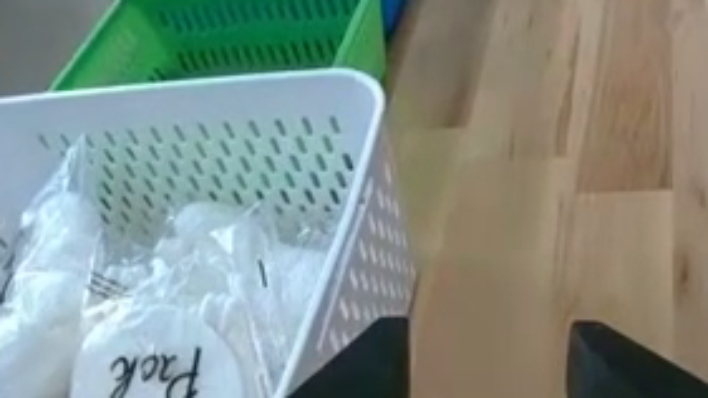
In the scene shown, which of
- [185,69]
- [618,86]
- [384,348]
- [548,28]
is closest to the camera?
[384,348]

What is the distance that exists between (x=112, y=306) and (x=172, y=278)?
21 millimetres

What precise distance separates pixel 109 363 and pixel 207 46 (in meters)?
0.228

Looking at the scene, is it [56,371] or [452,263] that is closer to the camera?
[56,371]

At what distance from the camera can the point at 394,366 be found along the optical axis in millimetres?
89

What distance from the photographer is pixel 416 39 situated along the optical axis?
1.441 ft

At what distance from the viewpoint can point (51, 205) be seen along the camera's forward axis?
0.305m

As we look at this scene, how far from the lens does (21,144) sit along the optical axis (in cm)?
34.6

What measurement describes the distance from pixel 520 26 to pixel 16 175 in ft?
0.819

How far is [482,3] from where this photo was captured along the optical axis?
444 mm

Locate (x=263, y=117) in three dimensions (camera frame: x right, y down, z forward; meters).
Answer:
(-0.033, -0.030, 0.305)

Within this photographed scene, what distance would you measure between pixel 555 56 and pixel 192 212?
0.625ft

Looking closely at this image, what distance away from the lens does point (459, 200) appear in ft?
1.132

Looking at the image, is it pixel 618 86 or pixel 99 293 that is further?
pixel 618 86

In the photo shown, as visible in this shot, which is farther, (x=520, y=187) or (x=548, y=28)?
(x=548, y=28)

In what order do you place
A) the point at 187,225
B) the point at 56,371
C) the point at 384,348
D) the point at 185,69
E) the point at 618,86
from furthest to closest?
the point at 185,69, the point at 618,86, the point at 187,225, the point at 56,371, the point at 384,348

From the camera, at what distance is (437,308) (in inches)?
12.14

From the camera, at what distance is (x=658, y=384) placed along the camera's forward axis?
8.1cm

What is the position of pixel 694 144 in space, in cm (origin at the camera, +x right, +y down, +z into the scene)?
(14.0, -2.2, 32.5)

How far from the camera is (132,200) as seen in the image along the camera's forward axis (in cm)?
35.2

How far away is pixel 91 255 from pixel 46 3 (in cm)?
275.8

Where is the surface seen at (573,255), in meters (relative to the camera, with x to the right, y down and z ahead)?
(0.084, 0.022, 0.305)

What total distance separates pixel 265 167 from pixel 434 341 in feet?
0.306
